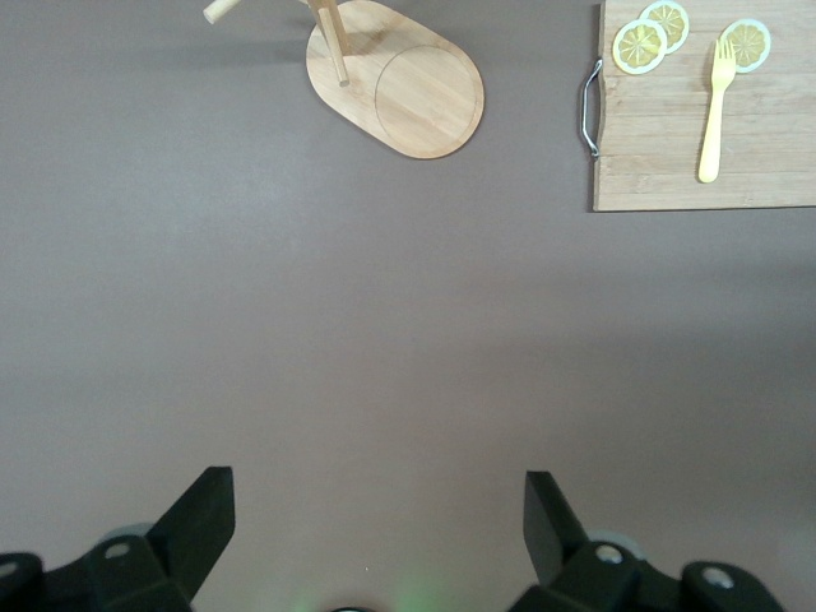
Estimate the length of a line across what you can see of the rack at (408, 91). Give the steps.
True size ≈ 21.9 cm
Edges: (315, 29), (476, 129)
Size in the image = √((476 − 315)² + (129 − 29)²) = 190 px
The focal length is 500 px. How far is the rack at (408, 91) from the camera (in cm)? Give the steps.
Distance = focal length × true size / size in the image = 500 × 21.9 / 190 = 57.6 cm
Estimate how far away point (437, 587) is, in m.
0.70
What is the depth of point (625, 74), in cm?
57.1
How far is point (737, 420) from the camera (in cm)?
66.7
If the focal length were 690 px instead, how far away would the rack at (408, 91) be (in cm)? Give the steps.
Distance = focal length × true size / size in the image = 690 × 21.9 / 190 = 79.5 cm
